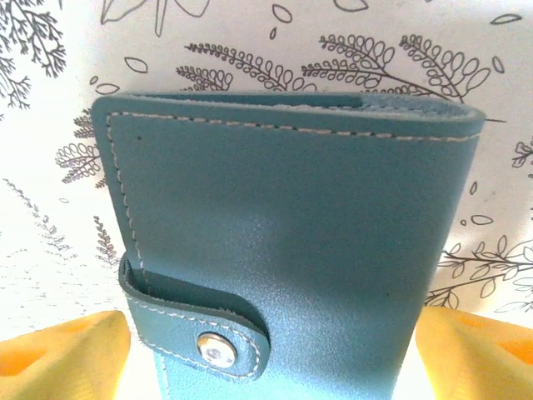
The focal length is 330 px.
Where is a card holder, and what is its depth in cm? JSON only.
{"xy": [282, 216], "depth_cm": 6.1}
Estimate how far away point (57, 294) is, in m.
0.12
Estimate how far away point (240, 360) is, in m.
0.07
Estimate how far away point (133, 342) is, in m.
0.13
